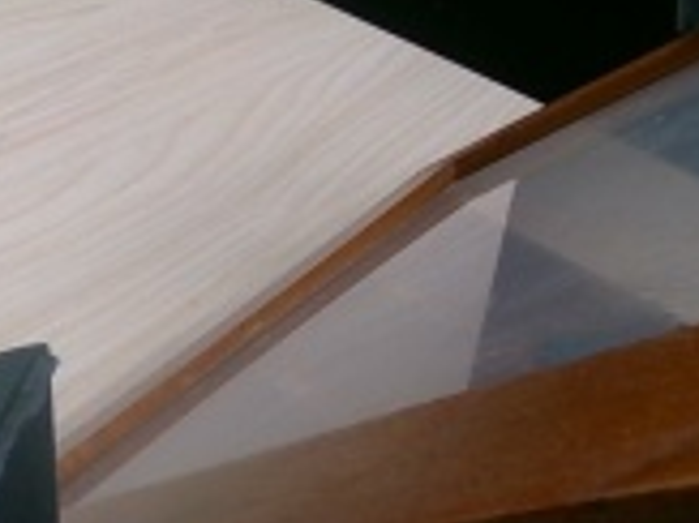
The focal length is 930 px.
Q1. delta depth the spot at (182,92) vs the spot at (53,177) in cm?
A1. 9.7

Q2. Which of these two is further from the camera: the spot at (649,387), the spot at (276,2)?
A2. spot at (276,2)

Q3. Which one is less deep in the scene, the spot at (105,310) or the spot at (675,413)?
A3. spot at (675,413)

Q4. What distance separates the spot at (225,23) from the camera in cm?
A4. 56.7

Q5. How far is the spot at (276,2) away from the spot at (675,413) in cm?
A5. 58.0

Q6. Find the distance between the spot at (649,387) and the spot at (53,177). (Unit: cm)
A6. 34.6

